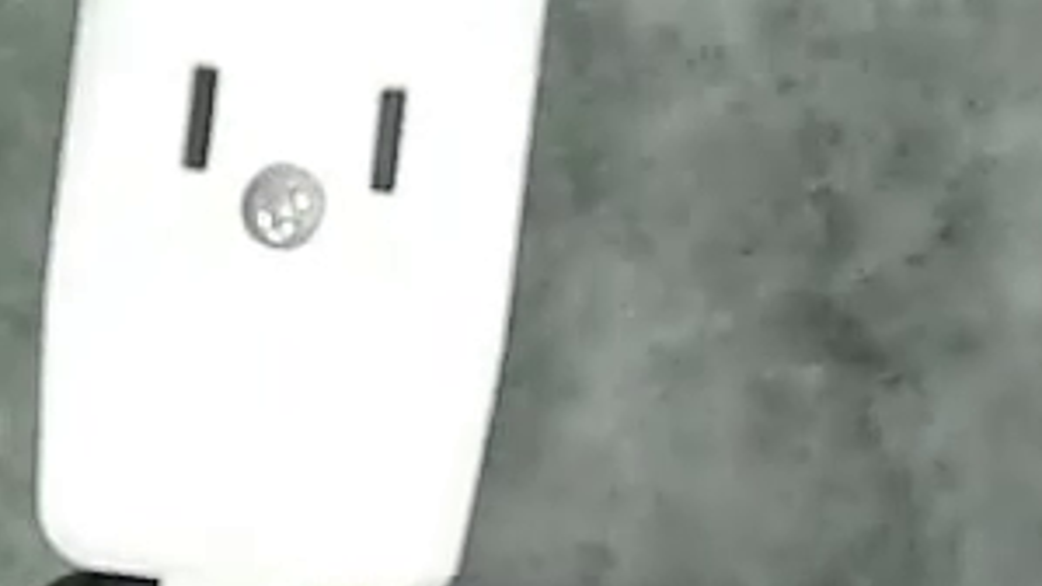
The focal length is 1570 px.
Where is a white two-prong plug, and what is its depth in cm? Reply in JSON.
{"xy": [294, 162], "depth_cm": 10.0}
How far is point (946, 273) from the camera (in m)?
0.136
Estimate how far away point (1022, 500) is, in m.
0.143
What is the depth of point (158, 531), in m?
0.105
